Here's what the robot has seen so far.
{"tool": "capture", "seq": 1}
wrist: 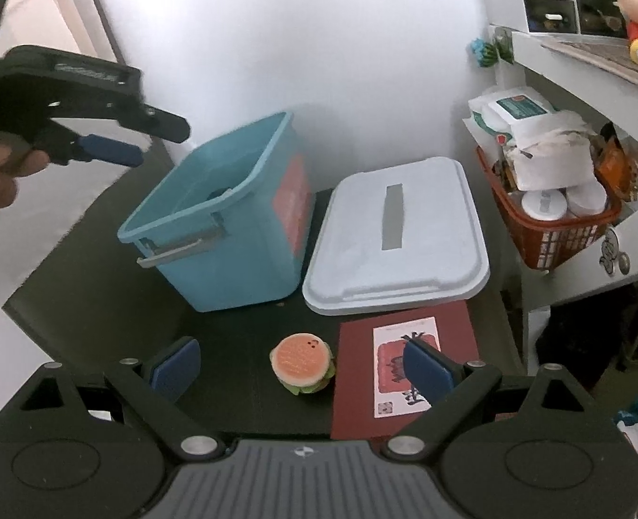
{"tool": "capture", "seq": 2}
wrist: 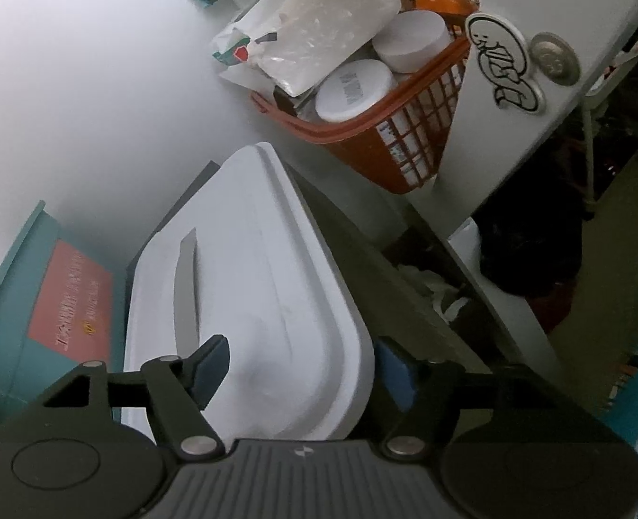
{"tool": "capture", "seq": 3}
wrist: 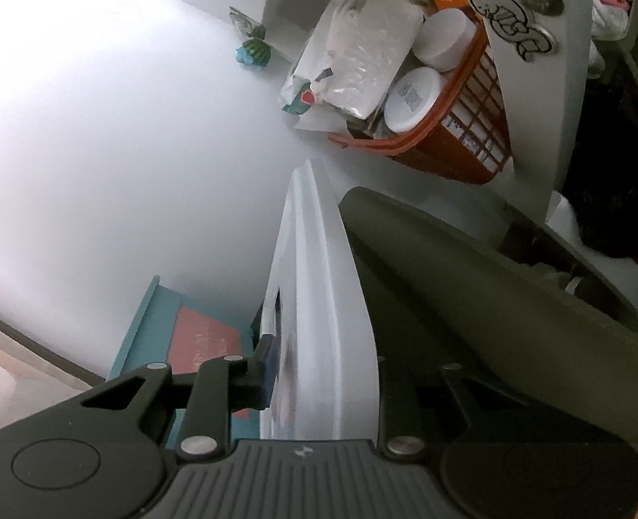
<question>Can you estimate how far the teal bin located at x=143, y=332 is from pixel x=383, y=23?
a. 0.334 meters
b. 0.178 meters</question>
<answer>a.</answer>
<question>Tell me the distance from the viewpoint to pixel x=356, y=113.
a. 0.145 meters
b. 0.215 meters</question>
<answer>b.</answer>
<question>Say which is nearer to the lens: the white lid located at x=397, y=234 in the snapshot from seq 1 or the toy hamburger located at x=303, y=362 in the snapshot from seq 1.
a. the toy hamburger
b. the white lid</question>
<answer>a.</answer>
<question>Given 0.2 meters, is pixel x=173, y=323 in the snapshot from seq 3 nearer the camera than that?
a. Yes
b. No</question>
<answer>b.</answer>
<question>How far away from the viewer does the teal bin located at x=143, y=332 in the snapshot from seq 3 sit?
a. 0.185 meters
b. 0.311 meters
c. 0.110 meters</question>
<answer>b.</answer>
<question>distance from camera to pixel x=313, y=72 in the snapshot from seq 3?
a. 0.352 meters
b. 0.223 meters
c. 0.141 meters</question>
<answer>b.</answer>
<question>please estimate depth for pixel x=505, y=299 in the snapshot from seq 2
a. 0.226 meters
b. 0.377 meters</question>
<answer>b.</answer>
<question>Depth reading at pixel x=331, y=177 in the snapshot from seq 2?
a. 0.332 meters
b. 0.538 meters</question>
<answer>b.</answer>
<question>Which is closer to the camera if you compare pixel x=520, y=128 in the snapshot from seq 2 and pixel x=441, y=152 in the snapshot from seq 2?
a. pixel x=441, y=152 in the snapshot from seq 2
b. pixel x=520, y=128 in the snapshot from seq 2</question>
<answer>b.</answer>
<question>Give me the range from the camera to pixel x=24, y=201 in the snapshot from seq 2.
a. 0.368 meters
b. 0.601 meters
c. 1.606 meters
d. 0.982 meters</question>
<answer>a.</answer>
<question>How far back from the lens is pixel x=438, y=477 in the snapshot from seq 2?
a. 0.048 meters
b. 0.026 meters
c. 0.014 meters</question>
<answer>a.</answer>
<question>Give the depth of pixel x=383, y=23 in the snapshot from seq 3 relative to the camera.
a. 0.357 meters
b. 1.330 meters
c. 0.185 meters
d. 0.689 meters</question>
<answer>c.</answer>
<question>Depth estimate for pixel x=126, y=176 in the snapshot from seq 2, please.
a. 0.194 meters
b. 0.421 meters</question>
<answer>b.</answer>
